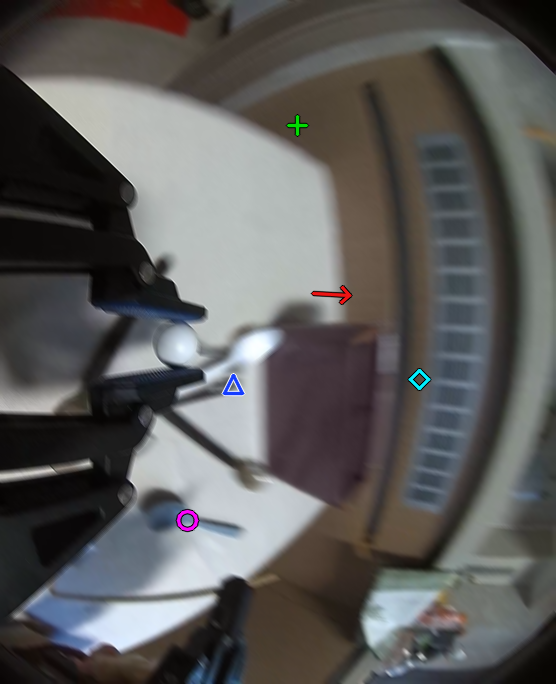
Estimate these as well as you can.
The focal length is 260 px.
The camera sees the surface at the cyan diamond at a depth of 13 inches.
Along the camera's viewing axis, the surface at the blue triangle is 9 inches out.
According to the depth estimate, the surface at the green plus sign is 14 inches from the camera.
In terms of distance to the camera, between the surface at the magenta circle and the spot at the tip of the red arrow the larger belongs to the spot at the tip of the red arrow.
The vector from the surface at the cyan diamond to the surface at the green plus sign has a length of 19 inches.
